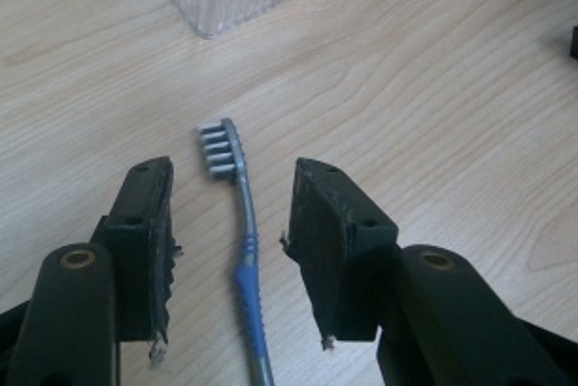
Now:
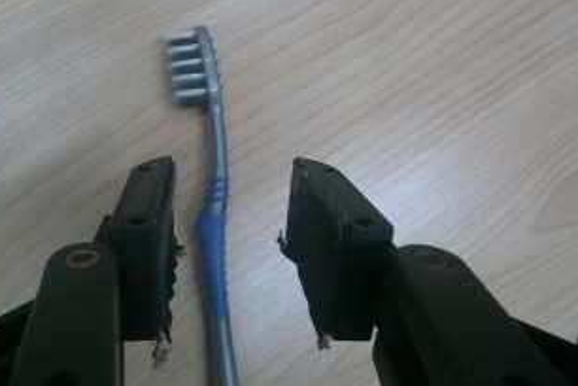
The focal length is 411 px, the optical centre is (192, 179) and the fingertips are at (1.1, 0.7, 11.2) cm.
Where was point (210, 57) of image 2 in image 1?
[235, 140]
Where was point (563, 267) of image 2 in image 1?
[564, 304]
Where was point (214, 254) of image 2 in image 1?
[251, 299]
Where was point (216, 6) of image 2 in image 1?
[235, 103]
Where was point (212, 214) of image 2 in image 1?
[246, 265]
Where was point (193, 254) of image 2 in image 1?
[234, 300]
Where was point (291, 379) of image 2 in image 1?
out of view
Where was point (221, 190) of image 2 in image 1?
[252, 244]
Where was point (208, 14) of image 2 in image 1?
[230, 109]
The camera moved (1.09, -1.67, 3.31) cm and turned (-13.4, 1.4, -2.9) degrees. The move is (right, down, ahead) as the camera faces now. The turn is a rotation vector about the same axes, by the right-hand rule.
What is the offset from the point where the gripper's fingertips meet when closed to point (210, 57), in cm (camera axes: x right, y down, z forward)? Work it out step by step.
Same point in image 1: (235, 140)
Lens distortion: small
Without the rotation = (235, 140) rotated by (13.4, -1.4, 2.9) degrees = (231, 41)
Parallax in x = 231 - 210 = 21 px
Pixels from centre = 231 - 192 = 39 px
Depth = (focal length * move right - pixels from centre * move ahead) / parallax = (411 * 1.09 - 39 * 3.31) / 21 = (447.99 - 129.09) / 21 = 318.9 / 21 = 15.2 cm
Right of the camera = (x - centre x) * depth / focal length = (210 - 192) * 15.2 / 411 = 0.7 cm
Down from the camera = (y - centre y) * depth / focal length = (57 - 179) * 15.2 / 411 = -4.5 cm
From the fingertips = (right, down, depth) - fingertips = (0.7, -4.5, 15.2) - (1.1, 0.7, 11.2) = (-0.4, -5.2, 4.0) cm
Between the fingers? no
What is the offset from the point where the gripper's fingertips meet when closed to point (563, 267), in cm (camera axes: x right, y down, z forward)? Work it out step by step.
Same point in image 1: (564, 304)
Lens distortion: small
Without the rotation = (564, 304) rotated by (13.4, -1.4, 2.9) degrees = (526, 220)
Parallax in y = 220 - 267 = -47 px
Pixels from centre = 220 - 179 = 41 px
Depth = (focal length * move down - pixels from centre * move ahead) / parallax = (411 * (-1.67) - 41 * 3.31) / (-47) = (-686.37 - 135.71) / (-47) = -822.08 / (-47) = 17.5 cm
Right of the camera ~ 16.0 cm
Down from the camera ~ 3.8 cm
From the fingertips = (right, down, depth) - fingertips = (16.0, 3.8, 17.5) - (1.1, 0.7, 11.2) = (14.9, 3.1, 6.3) cm
Between the fingers? no
